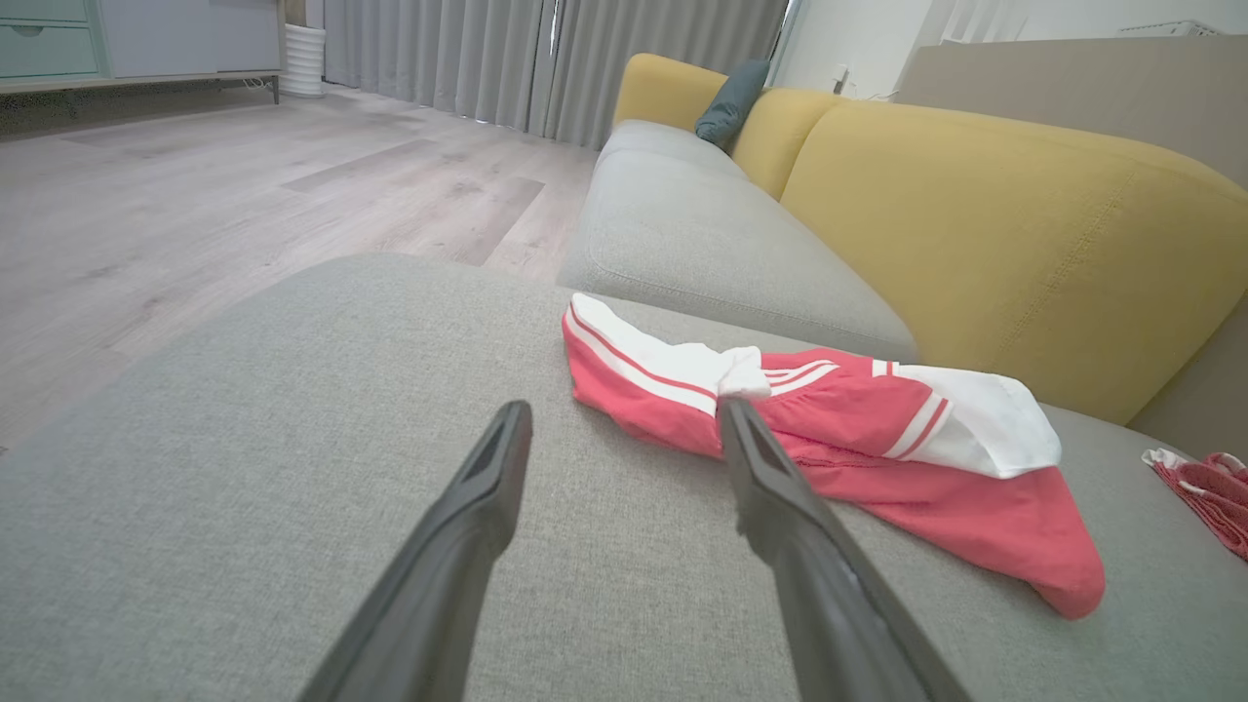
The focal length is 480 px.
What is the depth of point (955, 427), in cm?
27.6
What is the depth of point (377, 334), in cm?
33.3
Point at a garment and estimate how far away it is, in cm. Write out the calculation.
Location: (864, 422)
Edge pixels: (571, 303), (1079, 515)
Size in pixels = sqrt((1079 - 571)^2 + (515 - 303)^2) = 550 px
Real size ≈ 35.0 cm
Distance from the camera = focal length * real size / size in pixels = 480 * 35.0 / 550 = 30.5 cm
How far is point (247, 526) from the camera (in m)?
0.20
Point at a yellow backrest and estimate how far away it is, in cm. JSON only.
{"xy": [1046, 240], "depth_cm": 60.6}
